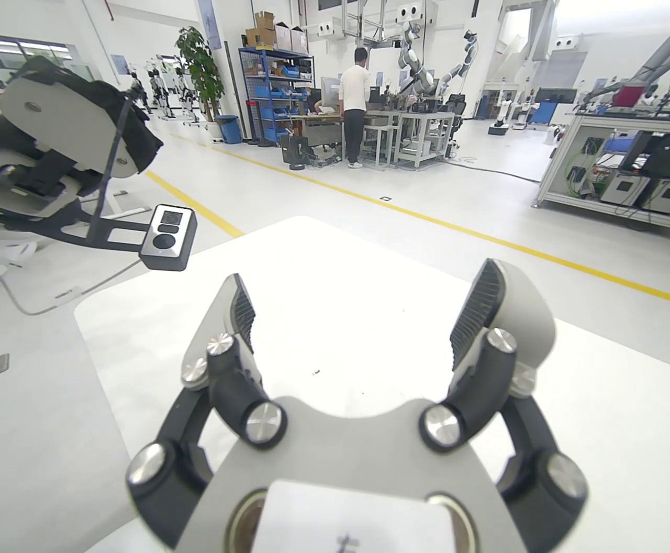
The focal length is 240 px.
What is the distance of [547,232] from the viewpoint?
2.244 meters

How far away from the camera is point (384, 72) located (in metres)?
4.262

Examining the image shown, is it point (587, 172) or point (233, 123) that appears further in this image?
point (233, 123)

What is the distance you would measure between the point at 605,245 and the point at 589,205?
58.4 centimetres

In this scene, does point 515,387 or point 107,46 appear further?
point 107,46

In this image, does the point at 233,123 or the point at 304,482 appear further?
the point at 233,123

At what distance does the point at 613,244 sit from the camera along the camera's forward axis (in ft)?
6.787

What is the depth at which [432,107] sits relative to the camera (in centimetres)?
370.6

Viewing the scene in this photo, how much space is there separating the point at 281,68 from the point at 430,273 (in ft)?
17.653

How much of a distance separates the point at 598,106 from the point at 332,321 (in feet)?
11.969

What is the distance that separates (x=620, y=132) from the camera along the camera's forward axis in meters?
2.292

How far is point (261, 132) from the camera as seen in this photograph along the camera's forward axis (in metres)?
4.746

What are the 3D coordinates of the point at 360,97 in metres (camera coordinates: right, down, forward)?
(0.076, -2.370, 3.422)

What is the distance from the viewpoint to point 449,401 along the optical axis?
6.3cm

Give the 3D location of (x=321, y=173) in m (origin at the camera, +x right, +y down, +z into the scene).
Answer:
(-0.530, -1.323, 3.621)

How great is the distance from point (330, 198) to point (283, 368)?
2.633m

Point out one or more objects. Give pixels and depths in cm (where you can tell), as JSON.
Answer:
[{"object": "zip tie", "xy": [111, 157]}, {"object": "bare tabletop", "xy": [340, 272], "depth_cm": 58.6}]

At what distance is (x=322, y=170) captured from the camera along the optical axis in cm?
375.4
